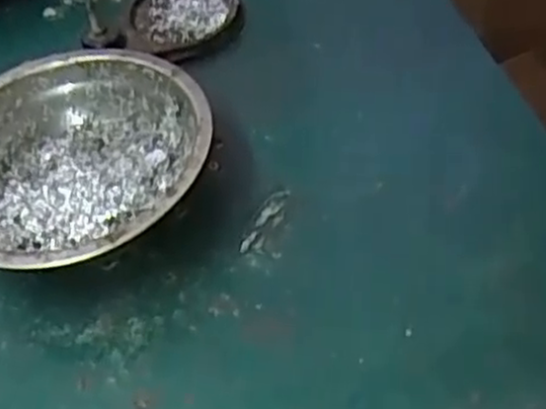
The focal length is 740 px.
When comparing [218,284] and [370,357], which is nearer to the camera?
[370,357]

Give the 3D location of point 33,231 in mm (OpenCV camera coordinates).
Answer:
(-107, 12, 337)

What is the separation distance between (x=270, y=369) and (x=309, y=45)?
7.87 inches

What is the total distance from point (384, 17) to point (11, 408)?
0.284 metres

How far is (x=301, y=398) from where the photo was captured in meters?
0.287

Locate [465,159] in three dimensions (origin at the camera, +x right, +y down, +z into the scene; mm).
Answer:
(95, -22, 358)

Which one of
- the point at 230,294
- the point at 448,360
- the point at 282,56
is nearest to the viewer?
the point at 448,360

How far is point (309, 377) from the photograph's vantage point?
29.2 centimetres

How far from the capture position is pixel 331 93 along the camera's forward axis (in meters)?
0.393

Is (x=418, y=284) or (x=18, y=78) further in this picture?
(x=18, y=78)

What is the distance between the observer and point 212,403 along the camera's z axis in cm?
29.0

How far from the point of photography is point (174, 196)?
0.310 m

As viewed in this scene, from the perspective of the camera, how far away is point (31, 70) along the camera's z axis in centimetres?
37.0

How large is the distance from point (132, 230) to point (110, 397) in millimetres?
67

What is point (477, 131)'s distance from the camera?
1.202 ft

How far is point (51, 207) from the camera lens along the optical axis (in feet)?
1.117

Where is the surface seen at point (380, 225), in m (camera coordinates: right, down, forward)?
(0.050, 0.010, 0.338)

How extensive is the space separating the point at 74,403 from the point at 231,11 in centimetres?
23.6

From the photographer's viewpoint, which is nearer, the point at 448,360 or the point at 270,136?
the point at 448,360

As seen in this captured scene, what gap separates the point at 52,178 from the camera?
1.149 feet

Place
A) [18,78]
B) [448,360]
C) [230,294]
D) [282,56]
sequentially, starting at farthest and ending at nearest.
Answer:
[282,56] > [18,78] > [230,294] > [448,360]

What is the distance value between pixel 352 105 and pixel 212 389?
17.0cm

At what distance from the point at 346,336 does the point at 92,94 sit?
18.1cm
